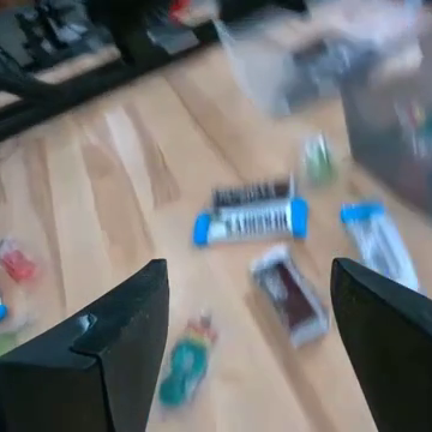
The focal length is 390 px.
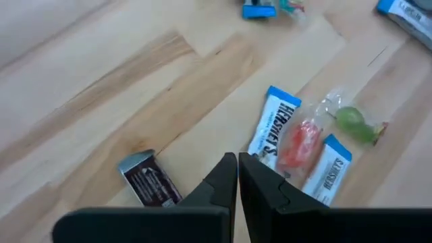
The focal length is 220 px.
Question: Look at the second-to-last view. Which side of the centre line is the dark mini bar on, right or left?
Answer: right

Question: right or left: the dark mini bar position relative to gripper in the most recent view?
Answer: left

